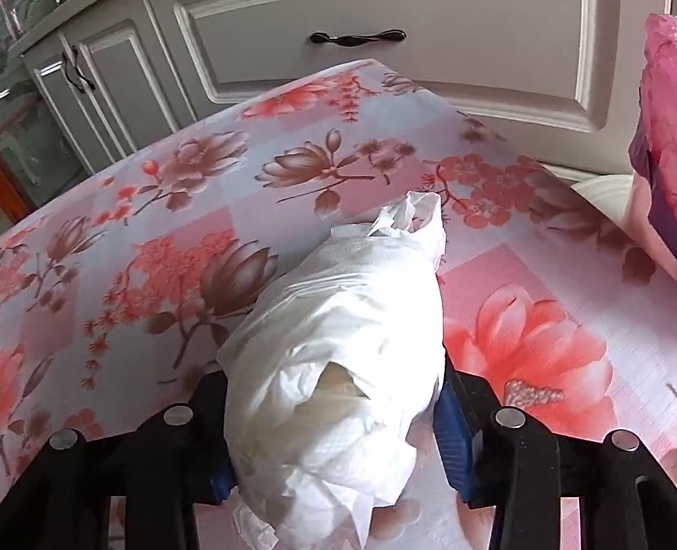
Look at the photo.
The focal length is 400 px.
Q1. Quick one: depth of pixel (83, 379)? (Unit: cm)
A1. 16.9

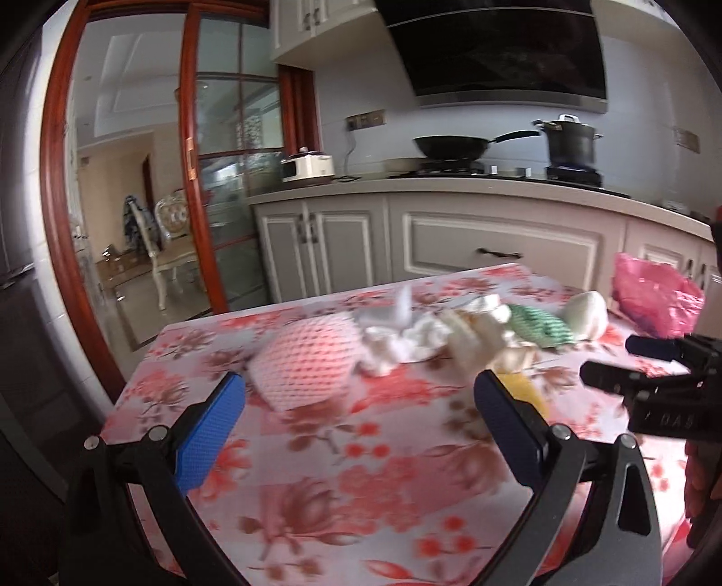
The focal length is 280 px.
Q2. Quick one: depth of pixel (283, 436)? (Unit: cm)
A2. 22.9

